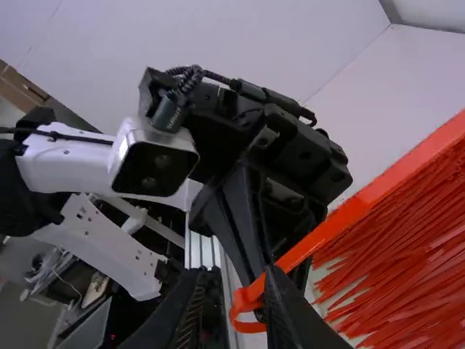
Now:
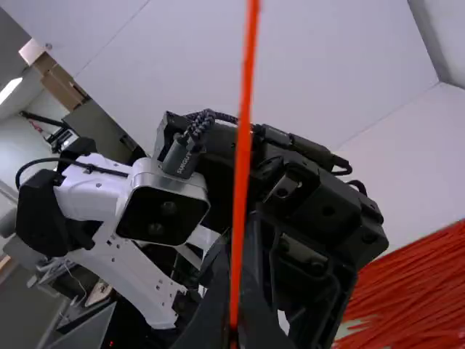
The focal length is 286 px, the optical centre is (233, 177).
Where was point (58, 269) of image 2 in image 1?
[48, 277]
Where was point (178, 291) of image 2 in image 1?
[159, 260]
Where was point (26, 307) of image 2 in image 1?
[23, 321]
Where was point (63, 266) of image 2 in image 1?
[52, 273]
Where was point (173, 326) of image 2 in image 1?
[158, 294]
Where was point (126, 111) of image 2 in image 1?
[81, 98]
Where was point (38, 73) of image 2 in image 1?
out of view
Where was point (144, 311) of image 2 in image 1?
[126, 285]
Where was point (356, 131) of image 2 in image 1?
[318, 85]
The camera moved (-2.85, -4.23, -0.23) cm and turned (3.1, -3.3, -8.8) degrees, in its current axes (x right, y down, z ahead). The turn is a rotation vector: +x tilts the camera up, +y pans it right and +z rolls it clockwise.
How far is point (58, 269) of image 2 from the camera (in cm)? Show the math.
Match in image 1: (48, 277)
Lens distortion: small
Corrected for the turn = (48, 277) rotated by (-3.1, 3.3, 8.8) degrees = (54, 263)
Shift in y = 263 - 269 = -6 px, too small to triangulate
Depth ≈ 175.7 cm
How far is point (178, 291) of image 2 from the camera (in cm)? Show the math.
Match in image 1: (159, 260)
Lens distortion: small
Corrected for the turn = (159, 260) rotated by (-3.1, 3.3, 8.8) degrees = (162, 265)
Shift in y = 265 - 291 = -26 px
Pixels from centre = 265 - 177 = 88 px
Depth = (focal length · move down - pixels from centre · move ahead) / shift = (286 · (-4.23) - 88 · (-0.23)) / (-26) = (-1209.78 - (-20.24)) / (-26) = -1189.54 / (-26) = 45.8 cm
